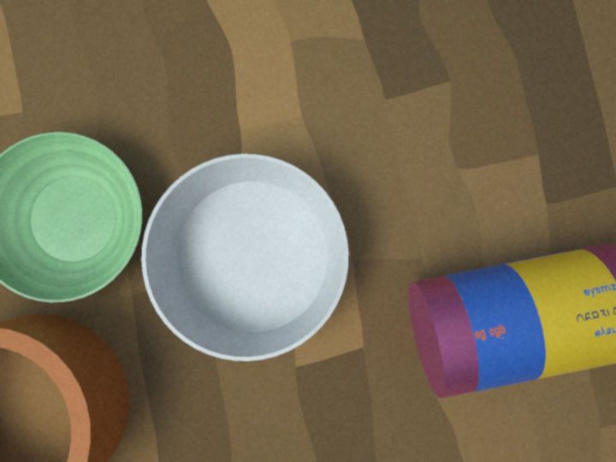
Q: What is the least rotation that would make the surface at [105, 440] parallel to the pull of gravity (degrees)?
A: 0
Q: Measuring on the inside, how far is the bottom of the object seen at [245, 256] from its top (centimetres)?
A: 3
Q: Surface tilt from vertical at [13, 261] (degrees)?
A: 49
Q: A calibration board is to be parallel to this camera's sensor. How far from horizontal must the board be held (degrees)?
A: 3
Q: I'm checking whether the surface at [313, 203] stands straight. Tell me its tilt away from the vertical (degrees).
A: 13
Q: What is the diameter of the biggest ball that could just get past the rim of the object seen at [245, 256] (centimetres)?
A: 9
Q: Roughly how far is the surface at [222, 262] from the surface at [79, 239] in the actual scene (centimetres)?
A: 8
